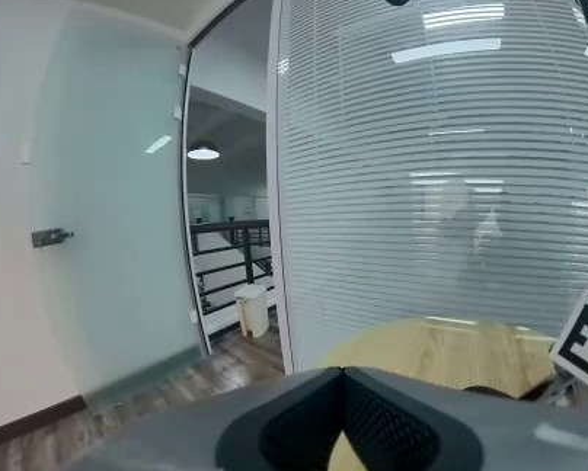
closer to camera: the table near 444,345 or the point at 235,279?
the table near 444,345
Which one is more distant from the lens: the point at 168,237 or the point at 313,186?
the point at 168,237
ok so the point at 187,337 and the point at 309,205, which one is further away from the camera in this shot
the point at 187,337
What distance separates the point at 290,272 from the camera, in inches?
32.9 inches
What's the distance to the point at 246,119 from the camera position, in inches?
98.1 inches
What distance separates the table near 444,345 from the point at 235,279, in inches?
78.7 inches
Roughly how far is the point at 313,186 from the point at 309,205 in the actual scene, in inches?
2.6 inches
